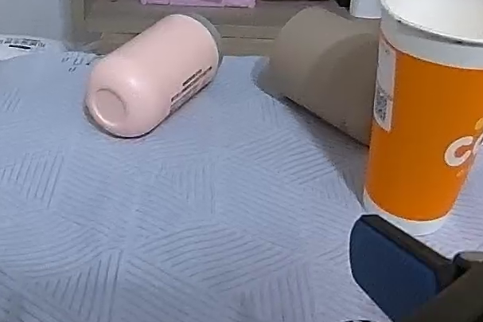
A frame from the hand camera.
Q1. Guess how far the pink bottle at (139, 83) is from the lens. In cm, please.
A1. 40.2 cm

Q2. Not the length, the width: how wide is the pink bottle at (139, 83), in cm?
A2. 5.9 cm

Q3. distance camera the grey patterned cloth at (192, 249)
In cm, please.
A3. 32.5 cm

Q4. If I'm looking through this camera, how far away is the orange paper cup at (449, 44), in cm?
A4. 26.5 cm

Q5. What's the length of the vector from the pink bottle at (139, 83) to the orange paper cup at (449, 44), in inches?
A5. 8.1 in

